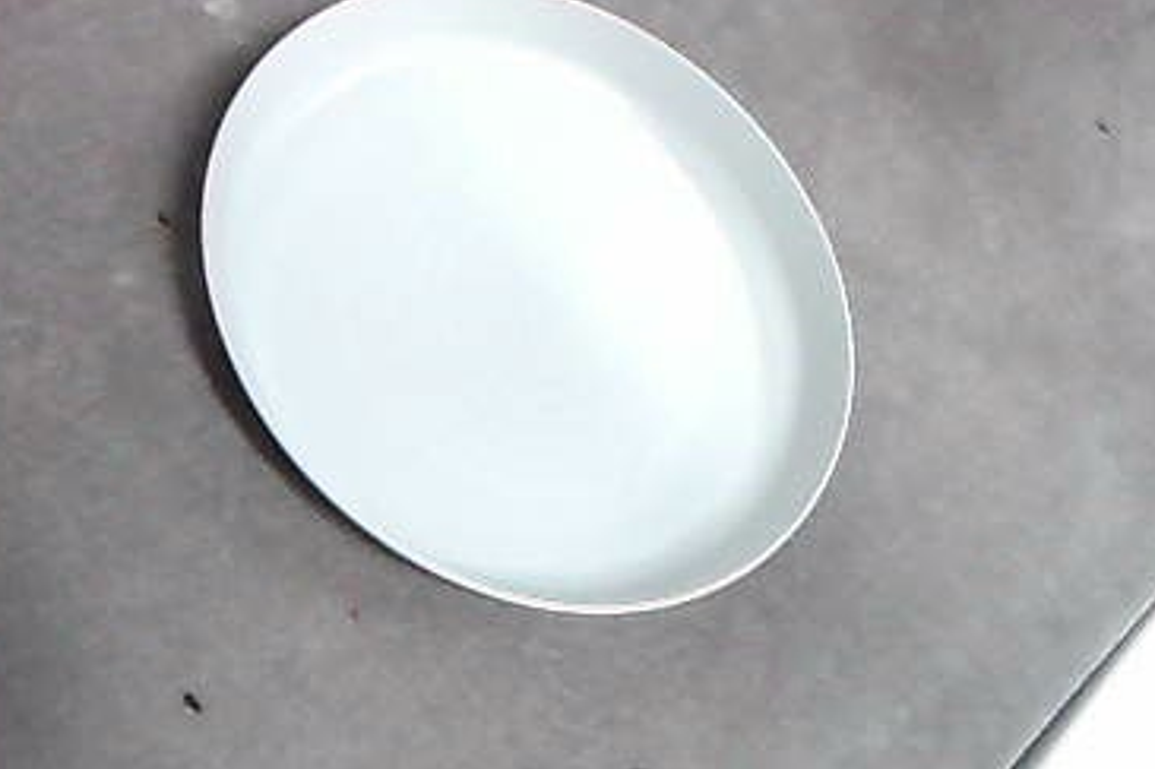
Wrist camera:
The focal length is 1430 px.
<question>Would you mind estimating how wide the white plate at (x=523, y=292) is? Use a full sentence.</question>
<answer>The physical width of the white plate at (x=523, y=292) comes out to 0.188 m.</answer>
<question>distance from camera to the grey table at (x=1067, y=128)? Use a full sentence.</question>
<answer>The grey table at (x=1067, y=128) has a depth from the camera of 0.528 m.</answer>
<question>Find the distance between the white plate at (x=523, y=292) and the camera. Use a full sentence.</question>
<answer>The picture puts the white plate at (x=523, y=292) at a depth of 0.396 m.</answer>
